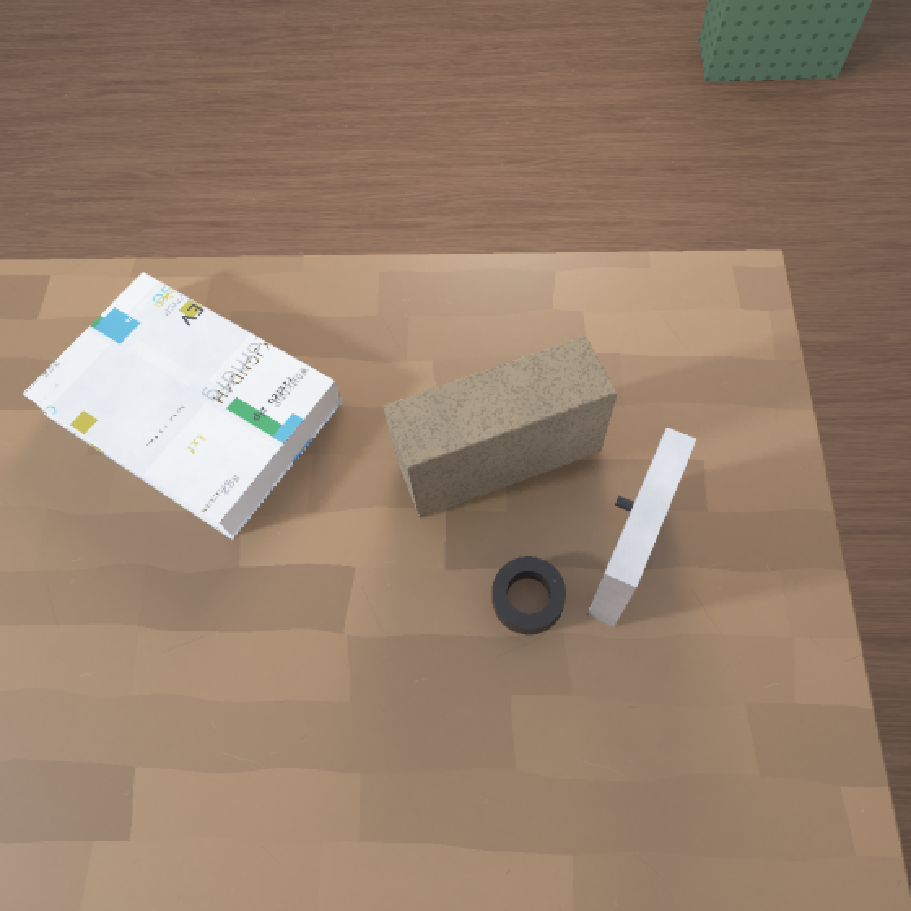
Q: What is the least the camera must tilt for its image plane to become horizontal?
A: Approx. 26°.
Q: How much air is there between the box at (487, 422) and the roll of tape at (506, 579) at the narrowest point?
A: Approx. 64mm.
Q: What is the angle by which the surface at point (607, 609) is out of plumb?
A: Approx. 0°.
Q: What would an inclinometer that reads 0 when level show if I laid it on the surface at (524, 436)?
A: Approx. 90°.
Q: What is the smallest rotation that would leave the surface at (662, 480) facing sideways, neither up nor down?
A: Approx. 90°.
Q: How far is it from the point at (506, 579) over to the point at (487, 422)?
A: Approx. 119mm.
